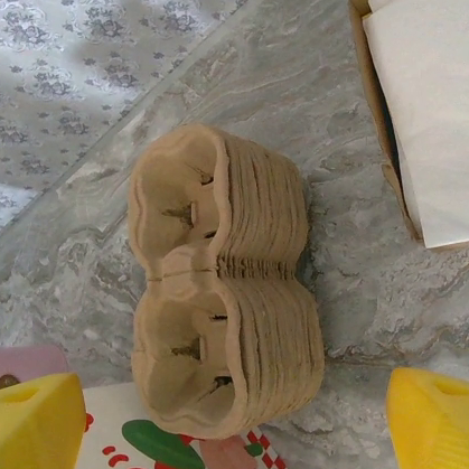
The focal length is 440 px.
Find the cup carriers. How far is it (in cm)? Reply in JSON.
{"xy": [224, 282], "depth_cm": 28.1}
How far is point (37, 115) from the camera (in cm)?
60.6
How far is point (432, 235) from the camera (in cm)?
27.2
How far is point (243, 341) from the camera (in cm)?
26.8
